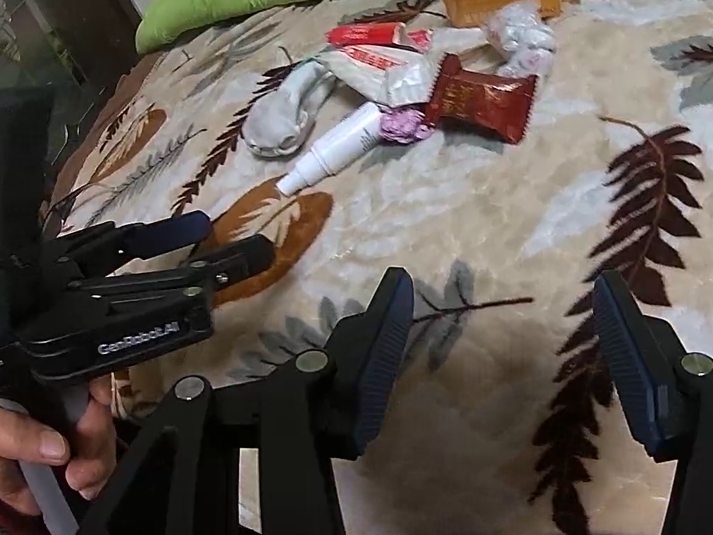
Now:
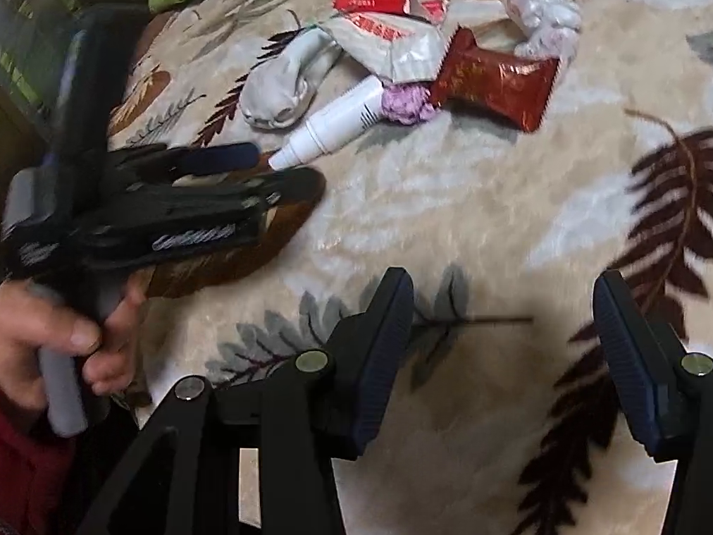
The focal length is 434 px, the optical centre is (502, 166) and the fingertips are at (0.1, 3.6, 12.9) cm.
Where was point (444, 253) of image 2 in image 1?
[449, 251]
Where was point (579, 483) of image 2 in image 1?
[589, 439]
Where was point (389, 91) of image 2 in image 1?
[386, 114]
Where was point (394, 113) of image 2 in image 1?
[393, 134]
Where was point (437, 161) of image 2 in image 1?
[435, 174]
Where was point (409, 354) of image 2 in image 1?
[425, 341]
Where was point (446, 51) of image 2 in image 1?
[436, 76]
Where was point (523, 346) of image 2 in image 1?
[527, 322]
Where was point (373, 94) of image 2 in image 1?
[371, 118]
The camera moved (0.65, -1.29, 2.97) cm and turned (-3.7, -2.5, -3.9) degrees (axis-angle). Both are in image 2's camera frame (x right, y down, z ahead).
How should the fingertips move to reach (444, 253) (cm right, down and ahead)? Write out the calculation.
In image 1: (449, 251)
Lens distortion: small
Corrected for the turn = (449, 251) rotated by (3.7, 2.5, 3.9) degrees = (464, 219)
Parallax in y = 219 − 253 = -34 px
Pixels from centre = 219 − 166 = 53 px
Depth = (focal length × move down − pixels from centre × move ahead) ÷ parallax = (434 × (-1.29) − 53 × 2.97) ÷ (-34) = (-559.86 − 157.41) ÷ (-34) = -717.27 ÷ (-34) = 21.1 cm
Right of the camera = (x − centre x) × depth ÷ focal length = (444 − 502) × 21.1 ÷ 434 = -2.8 cm
Down from the camera = (y − centre y) × depth ÷ focal length = (253 − 166) × 21.1 ÷ 434 = 4.2 cm
Offset = (right, down, depth) − fingertips = (-2.8, 4.2, 21.1) − (0.1, 3.6, 12.9) = (-2.9, 0.6, 8.2) cm
Between the fingers? no
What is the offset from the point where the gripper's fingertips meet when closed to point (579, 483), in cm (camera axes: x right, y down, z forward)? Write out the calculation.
In image 1: (589, 439)
Lens distortion: too large to triangulate
Depth by eye ≈ 13.2 cm
Right of the camera ≈ 3.0 cm
Down from the camera ≈ 12.2 cm
Offset = (right, down, depth) − fingertips = (3.0, 12.2, 13.2) − (0.1, 3.6, 12.9) = (2.9, 8.6, 0.3) cm
Between the fingers? no
